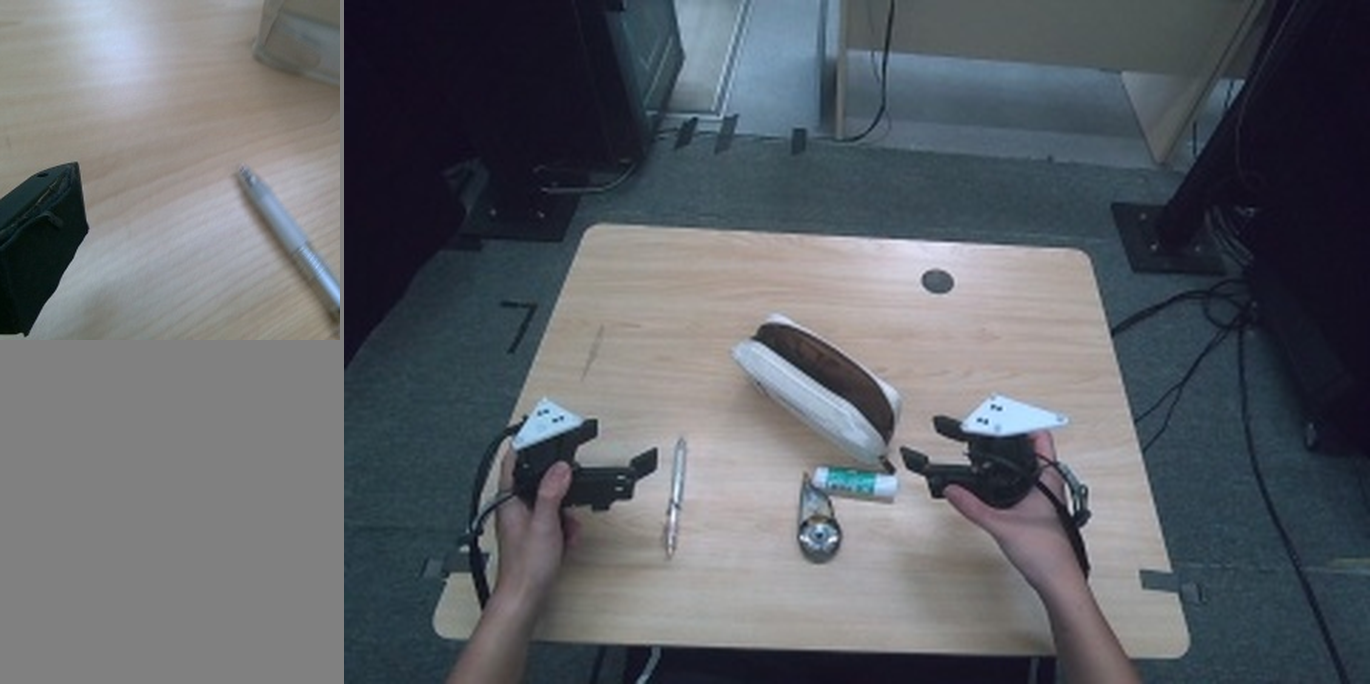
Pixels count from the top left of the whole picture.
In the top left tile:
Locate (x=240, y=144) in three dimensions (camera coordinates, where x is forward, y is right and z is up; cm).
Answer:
(18.4, 4.3, 1.6)

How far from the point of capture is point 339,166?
18.3cm

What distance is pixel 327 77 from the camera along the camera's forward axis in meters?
0.229

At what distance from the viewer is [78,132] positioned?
0.175m

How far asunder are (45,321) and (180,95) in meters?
0.144

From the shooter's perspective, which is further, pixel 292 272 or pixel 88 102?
pixel 88 102

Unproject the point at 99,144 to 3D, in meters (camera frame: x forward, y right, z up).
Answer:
(0.172, -0.038, 0.014)

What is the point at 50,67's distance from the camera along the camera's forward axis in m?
0.201

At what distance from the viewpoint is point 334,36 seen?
0.668ft

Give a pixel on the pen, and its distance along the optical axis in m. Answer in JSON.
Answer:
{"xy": [299, 254], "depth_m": 0.140}

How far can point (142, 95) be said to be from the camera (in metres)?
0.197

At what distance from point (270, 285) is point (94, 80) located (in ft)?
0.517

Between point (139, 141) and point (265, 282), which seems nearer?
point (265, 282)

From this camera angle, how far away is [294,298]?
13.6 cm

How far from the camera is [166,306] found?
130 millimetres

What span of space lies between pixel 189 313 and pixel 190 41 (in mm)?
194

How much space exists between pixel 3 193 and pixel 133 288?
0.077 meters

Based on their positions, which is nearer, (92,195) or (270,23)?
(92,195)
